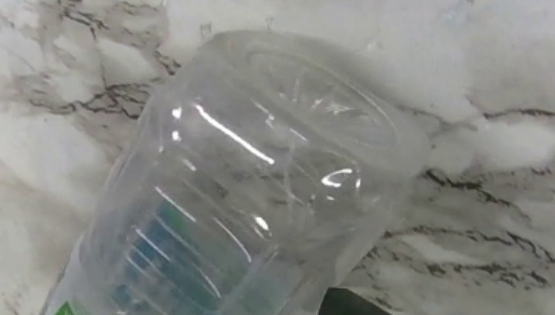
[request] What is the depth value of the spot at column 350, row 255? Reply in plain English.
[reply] The scene depth at the spot at column 350, row 255 is 18.5 centimeters.
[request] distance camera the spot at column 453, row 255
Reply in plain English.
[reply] The scene depth at the spot at column 453, row 255 is 19.1 centimeters.
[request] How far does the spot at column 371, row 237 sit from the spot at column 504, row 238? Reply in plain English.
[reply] Going straight from the spot at column 504, row 238 to the spot at column 371, row 237 covers 3.5 centimeters.
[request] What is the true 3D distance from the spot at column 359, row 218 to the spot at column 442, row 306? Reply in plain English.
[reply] The 3D distance between the spot at column 359, row 218 and the spot at column 442, row 306 comes to 4.2 centimeters.
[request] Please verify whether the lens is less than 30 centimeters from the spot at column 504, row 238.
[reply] yes
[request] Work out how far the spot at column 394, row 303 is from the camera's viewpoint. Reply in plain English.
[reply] In camera coordinates, the spot at column 394, row 303 has a depth of 20.1 centimeters.
